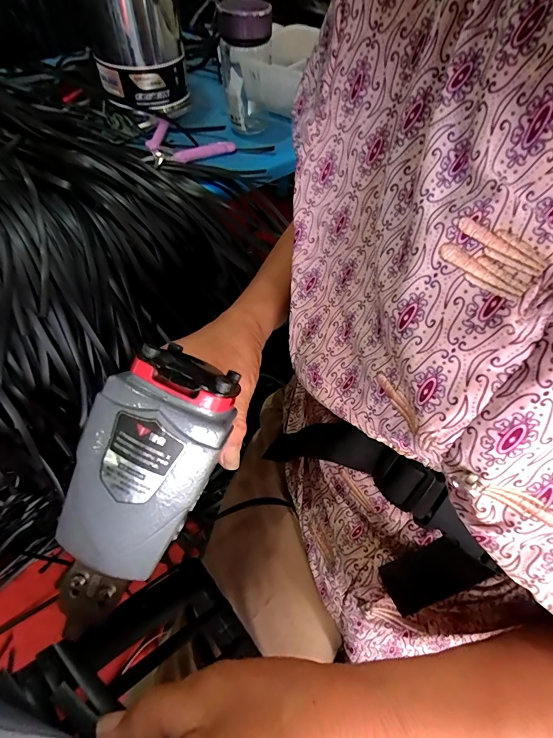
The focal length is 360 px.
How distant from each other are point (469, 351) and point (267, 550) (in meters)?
0.26

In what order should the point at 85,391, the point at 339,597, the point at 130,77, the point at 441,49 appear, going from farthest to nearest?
the point at 130,77 > the point at 85,391 > the point at 339,597 > the point at 441,49

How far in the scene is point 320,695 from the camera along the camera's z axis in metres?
0.15

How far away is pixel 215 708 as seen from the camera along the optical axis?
0.485 ft

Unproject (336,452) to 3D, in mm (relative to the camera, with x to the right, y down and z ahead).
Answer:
(42, 57, 247)

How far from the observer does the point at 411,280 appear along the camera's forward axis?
159 mm

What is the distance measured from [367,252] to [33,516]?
79.3 centimetres

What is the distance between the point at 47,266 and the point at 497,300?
0.46 metres

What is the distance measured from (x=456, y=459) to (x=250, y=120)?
694 mm

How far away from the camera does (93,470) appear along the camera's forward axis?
0.529ft

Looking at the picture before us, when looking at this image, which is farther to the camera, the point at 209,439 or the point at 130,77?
the point at 130,77

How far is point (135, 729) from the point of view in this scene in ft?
0.51

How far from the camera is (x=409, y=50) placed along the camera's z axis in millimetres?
176

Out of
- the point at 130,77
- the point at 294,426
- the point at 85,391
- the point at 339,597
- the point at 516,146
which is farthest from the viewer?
the point at 130,77

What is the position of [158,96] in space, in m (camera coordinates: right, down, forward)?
(-0.204, -0.469, 0.616)

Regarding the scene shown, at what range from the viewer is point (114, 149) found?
22.07 inches

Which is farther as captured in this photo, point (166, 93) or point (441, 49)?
point (166, 93)

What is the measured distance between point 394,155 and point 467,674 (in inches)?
10.36

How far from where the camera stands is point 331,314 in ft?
0.78

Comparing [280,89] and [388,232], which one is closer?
[388,232]

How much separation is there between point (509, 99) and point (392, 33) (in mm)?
82

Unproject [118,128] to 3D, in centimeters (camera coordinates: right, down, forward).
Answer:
(-26.3, -40.0, 59.5)

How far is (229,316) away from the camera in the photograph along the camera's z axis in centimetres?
29.4
